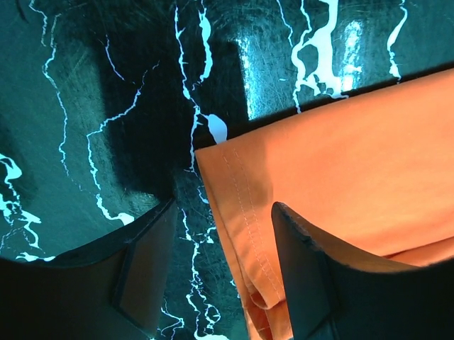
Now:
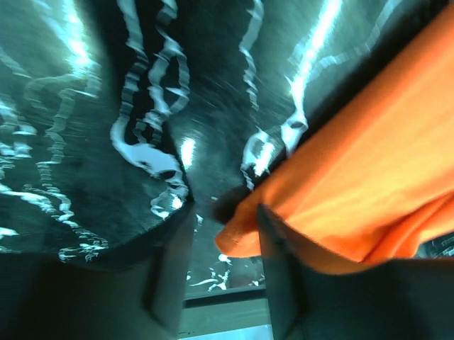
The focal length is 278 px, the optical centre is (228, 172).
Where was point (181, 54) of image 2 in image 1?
[214, 306]
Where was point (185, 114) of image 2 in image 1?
[223, 320]
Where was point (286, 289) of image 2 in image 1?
on the gripper
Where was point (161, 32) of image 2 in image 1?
[204, 303]
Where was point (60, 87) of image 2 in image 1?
[172, 327]
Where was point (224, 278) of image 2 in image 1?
out of view
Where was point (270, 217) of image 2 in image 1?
on the gripper
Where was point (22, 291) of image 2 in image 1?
on the gripper
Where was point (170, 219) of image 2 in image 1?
on the gripper
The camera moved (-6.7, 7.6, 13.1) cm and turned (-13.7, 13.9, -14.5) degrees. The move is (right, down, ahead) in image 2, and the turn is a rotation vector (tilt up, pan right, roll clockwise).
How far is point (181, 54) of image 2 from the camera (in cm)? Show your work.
Match in image 1: (214, 306)
Lens distortion: small
Corrected for the turn = (214, 306) rotated by (13.7, -13.9, 14.5) degrees = (124, 221)
Shift in y = 221 - 54 = 167 px
Pixels from centre = 221 - 172 = 49 px
Depth = (focal length * move down - pixels from centre * move ahead) / shift = (278 * 7.6 - 49 * 13.1) / 167 = (2112.8 - 641.9) / 167 = 1470.9 / 167 = 8.8 cm
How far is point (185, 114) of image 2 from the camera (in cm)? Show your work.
Match in image 1: (223, 320)
Lens distortion: small
Corrected for the turn = (223, 320) rotated by (13.7, -13.9, 14.5) degrees = (130, 234)
Shift in y = 234 - 114 = 120 px
Pixels from centre = 234 - 172 = 62 px
Depth = (focal length * move down - pixels from centre * move ahead) / shift = (278 * 7.6 - 62 * 13.1) / 120 = (2112.8 - 812.2) / 120 = 1300.6 / 120 = 10.8 cm
